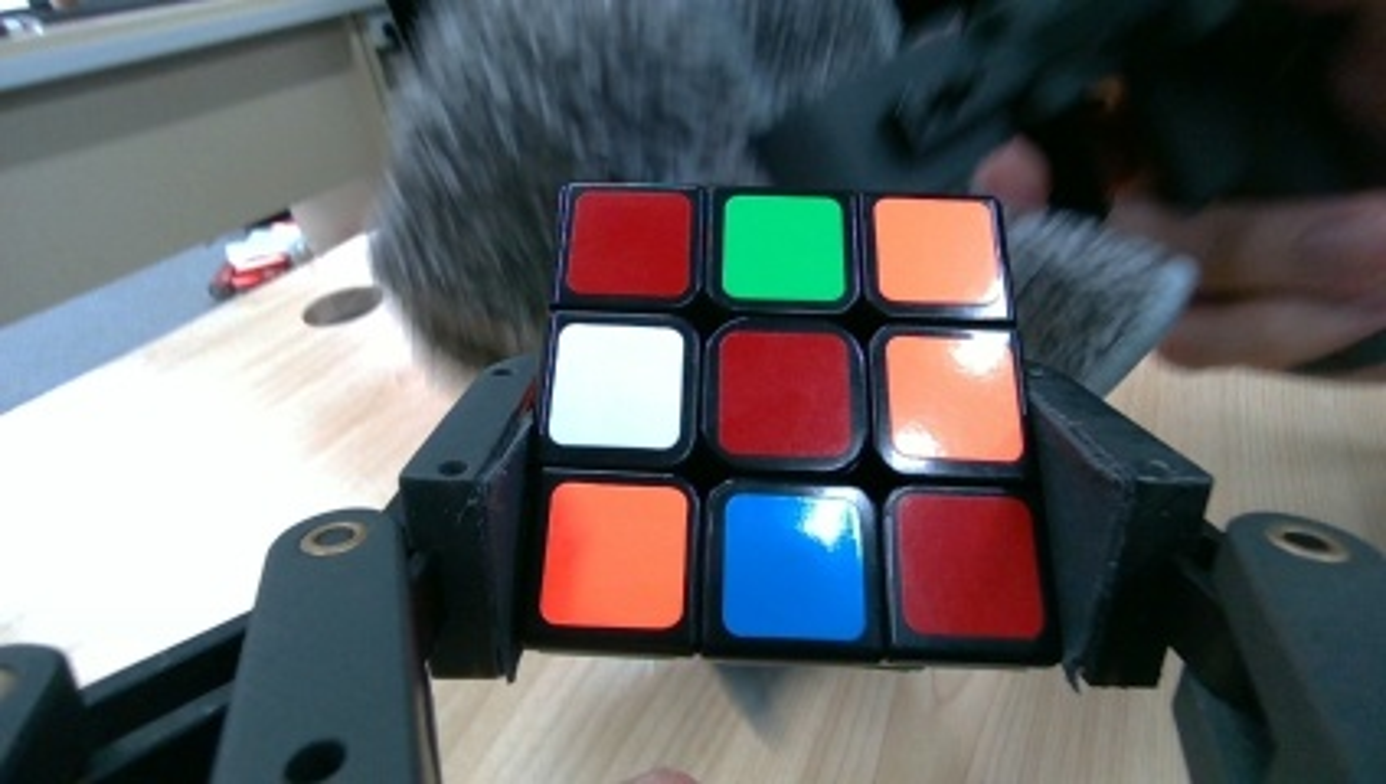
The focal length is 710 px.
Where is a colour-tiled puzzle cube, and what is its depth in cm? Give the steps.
Pixel: (792, 517)
Endpoints: (540, 417), (1027, 434)
Size in the image = √((1027 - 540)² + (434 - 417)²) = 487 px
Actual size ≈ 5.9 cm
Depth = focal length × actual size / size in the image = 710 × 5.9 / 487 = 8.6 cm
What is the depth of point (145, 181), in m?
1.366
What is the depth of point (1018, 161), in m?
0.129
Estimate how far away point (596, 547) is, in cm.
8.3
